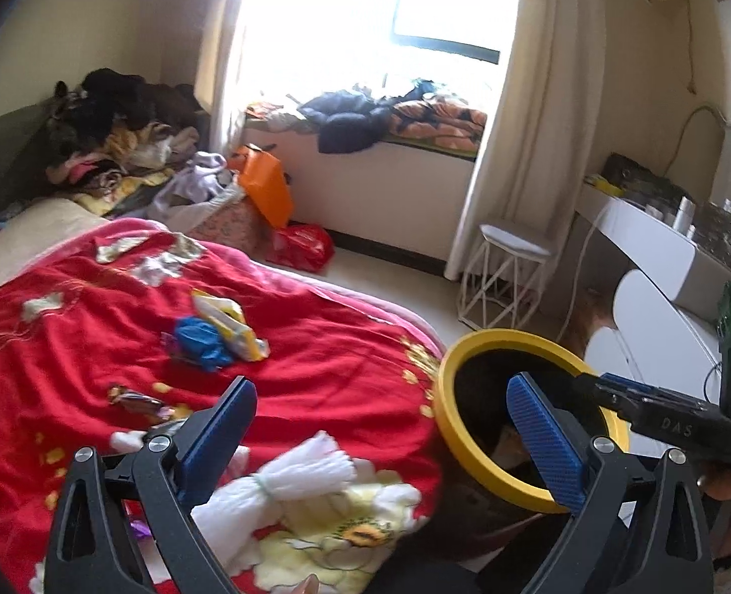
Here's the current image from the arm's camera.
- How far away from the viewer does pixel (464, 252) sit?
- Seen from the camera, pixel (464, 252) lies at a depth of 130.7 cm.
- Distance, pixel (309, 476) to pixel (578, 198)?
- Pixel (578, 198) lies at a distance from pixel (309, 476) of about 150.7 cm.
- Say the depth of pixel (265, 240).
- In camera coordinates, pixel (265, 240) has a depth of 161.3 cm.
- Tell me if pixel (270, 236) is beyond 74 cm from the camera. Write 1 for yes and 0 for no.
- 1
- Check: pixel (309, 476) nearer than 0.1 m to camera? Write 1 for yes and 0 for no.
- 0
